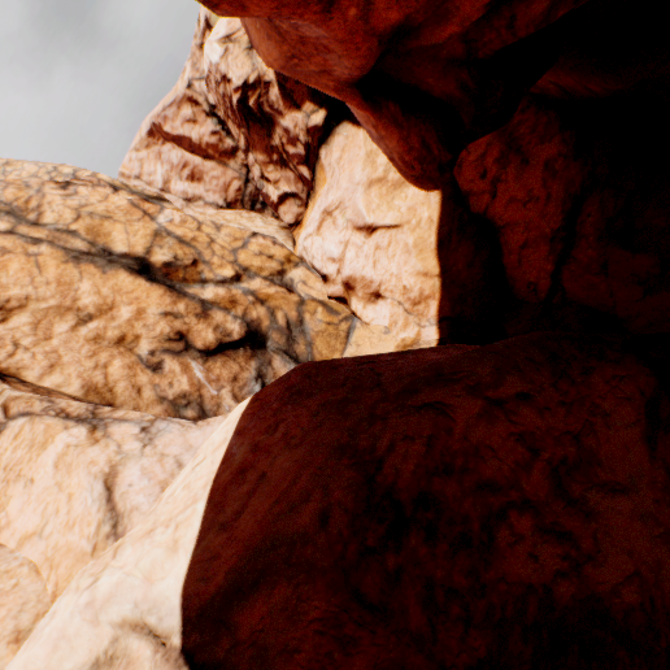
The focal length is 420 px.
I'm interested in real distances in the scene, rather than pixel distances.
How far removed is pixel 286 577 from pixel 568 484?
5.72 ft

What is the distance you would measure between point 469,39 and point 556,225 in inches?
385

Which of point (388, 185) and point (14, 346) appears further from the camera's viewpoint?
point (388, 185)

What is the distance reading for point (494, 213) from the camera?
16.1 meters

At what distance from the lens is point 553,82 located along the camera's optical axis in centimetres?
1244

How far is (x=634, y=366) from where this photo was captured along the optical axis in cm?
280

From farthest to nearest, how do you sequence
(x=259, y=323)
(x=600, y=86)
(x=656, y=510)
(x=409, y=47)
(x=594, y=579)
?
(x=259, y=323)
(x=600, y=86)
(x=409, y=47)
(x=656, y=510)
(x=594, y=579)

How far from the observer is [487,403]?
227 cm

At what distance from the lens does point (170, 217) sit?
18911 millimetres

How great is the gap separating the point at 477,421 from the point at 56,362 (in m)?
14.0

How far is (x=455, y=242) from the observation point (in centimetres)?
1702

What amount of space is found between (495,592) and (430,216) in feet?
55.4

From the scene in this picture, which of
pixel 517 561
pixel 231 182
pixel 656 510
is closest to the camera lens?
pixel 517 561

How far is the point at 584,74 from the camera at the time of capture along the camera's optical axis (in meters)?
11.5

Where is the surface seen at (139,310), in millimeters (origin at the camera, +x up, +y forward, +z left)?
(870, 15157, 7334)

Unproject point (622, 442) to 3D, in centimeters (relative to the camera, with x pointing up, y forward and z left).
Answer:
(-65, 258, -172)

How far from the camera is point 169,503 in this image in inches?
97.8

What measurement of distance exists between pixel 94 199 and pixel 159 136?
20.2 m

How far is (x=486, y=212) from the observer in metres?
16.3

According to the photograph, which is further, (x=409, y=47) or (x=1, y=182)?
(x=1, y=182)

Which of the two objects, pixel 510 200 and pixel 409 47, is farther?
pixel 510 200

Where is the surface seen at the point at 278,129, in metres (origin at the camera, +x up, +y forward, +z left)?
(10.18, 21.21, 2.87)

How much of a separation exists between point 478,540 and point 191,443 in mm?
8229
